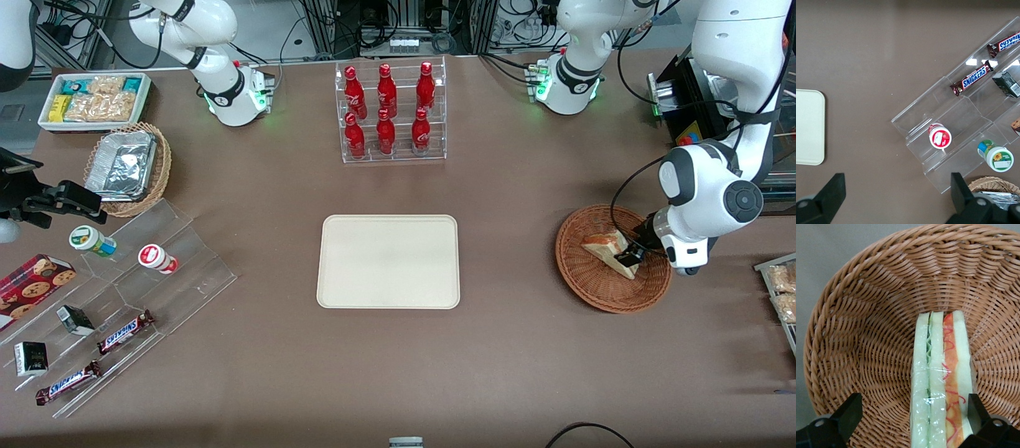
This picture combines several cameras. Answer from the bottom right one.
Prompt: Would moving the gripper 9 cm in its pointing direction leave it still before the basket near (868, 336)?
Response: no

Prompt: What distance lies between the sandwich near (940, 383) and the tips of the gripper?
Response: Measured from the fingertips, the sandwich near (940, 383) is 3.1 cm away.

Prompt: Compute the lateral displacement of the basket near (868, 336) from the center of the fingertips.
Response: I need to move sideways to line up with the basket near (868, 336), and the move is 6.1 cm left.

Prompt: Based on the wrist camera, what up or down move of the end effector aligns it with the basket near (868, 336)?
Response: In the gripper's frame, the basket near (868, 336) sits relative to its pointing line, up or down, at 4.5 cm up.

